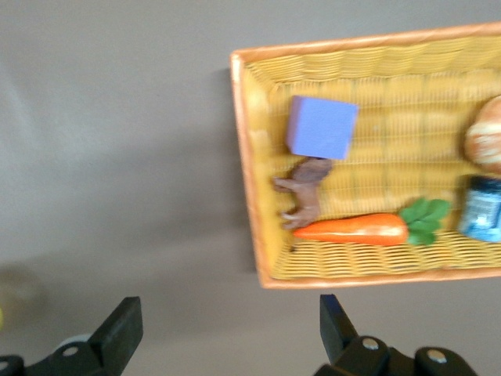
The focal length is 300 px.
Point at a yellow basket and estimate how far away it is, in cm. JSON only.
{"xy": [419, 85], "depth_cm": 37.4}
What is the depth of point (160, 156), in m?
0.40
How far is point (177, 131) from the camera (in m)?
0.40
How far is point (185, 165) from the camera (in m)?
0.41
